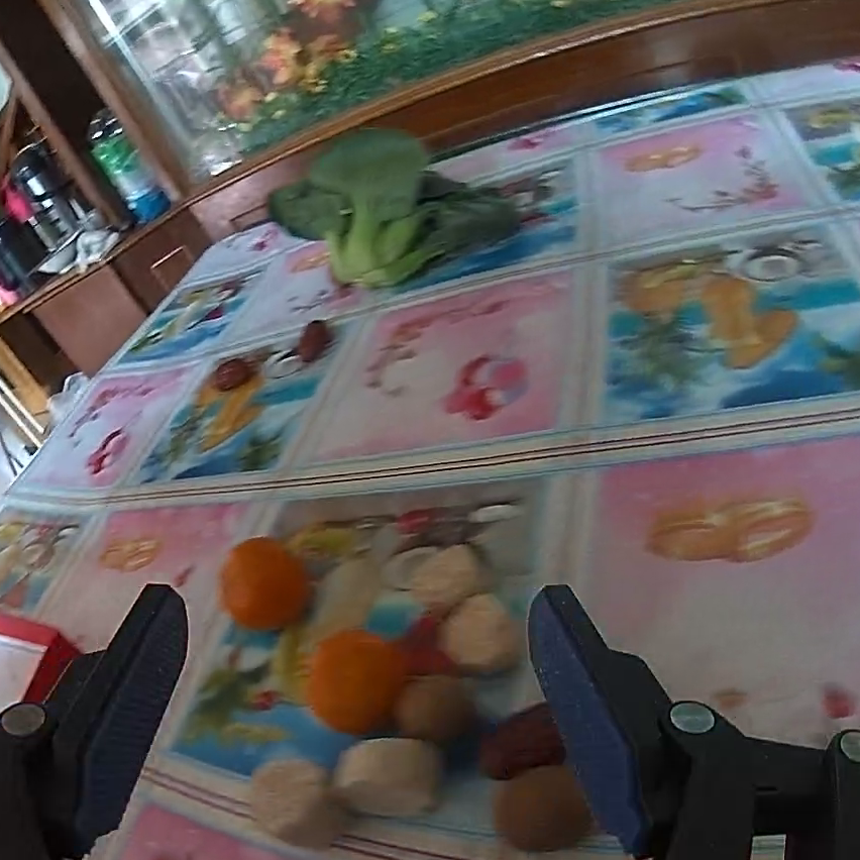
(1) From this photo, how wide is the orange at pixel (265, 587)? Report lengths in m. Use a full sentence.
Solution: The orange at pixel (265, 587) is approximately 0.03 metres in width.
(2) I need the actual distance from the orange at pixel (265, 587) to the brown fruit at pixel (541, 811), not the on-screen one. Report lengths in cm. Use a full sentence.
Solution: The vector from the orange at pixel (265, 587) to the brown fruit at pixel (541, 811) has a length of 13 centimetres.
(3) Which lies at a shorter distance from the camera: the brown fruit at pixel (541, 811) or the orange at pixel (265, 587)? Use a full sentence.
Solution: Looking at the brown fruit at pixel (541, 811) and the orange at pixel (265, 587), what sits nearer the lens is the brown fruit.
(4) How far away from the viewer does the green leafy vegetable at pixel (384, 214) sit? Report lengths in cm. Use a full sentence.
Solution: Seen from the camera, the green leafy vegetable at pixel (384, 214) lies at a depth of 38 centimetres.
